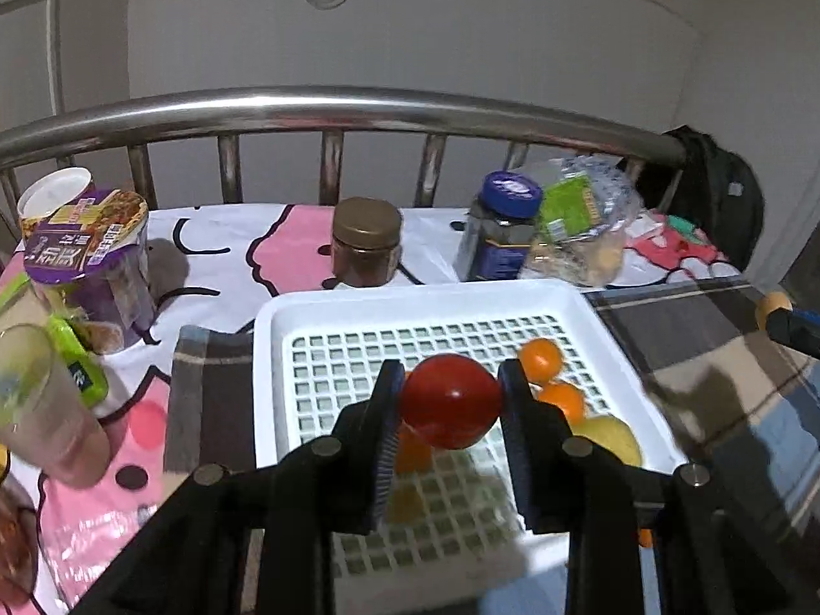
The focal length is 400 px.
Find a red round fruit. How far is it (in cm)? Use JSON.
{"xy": [450, 403], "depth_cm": 10.4}
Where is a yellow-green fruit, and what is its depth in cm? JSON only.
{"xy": [608, 432], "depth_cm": 23.0}
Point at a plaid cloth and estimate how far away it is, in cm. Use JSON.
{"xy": [747, 405], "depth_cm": 36.2}
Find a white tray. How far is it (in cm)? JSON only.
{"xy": [320, 344], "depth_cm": 32.6}
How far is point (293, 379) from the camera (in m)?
0.288
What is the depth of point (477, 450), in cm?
27.7
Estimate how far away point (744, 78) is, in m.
1.438
